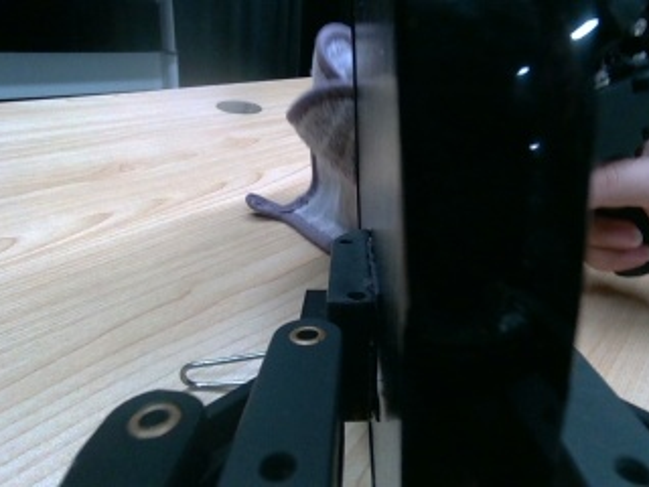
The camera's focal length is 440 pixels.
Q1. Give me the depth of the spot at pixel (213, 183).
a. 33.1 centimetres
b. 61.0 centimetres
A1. a.

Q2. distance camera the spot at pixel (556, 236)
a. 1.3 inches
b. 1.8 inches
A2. b.

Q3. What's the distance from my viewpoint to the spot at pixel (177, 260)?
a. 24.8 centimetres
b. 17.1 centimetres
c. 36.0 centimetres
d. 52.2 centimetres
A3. a.

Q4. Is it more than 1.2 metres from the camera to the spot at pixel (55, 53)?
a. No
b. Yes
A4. b.

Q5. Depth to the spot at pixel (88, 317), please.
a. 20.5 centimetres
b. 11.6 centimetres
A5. a.

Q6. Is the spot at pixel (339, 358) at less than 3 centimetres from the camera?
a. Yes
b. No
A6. b.

